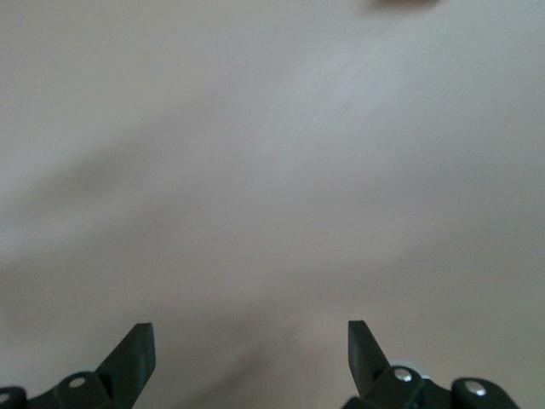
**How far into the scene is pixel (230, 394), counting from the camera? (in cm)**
25.1 cm.

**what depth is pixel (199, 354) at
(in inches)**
9.8 in.

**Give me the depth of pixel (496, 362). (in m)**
0.263 m.

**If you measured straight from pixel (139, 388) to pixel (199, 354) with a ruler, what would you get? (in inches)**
4.9 in.

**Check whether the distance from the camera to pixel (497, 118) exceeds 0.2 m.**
Yes.

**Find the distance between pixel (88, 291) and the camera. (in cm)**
24.8 cm.

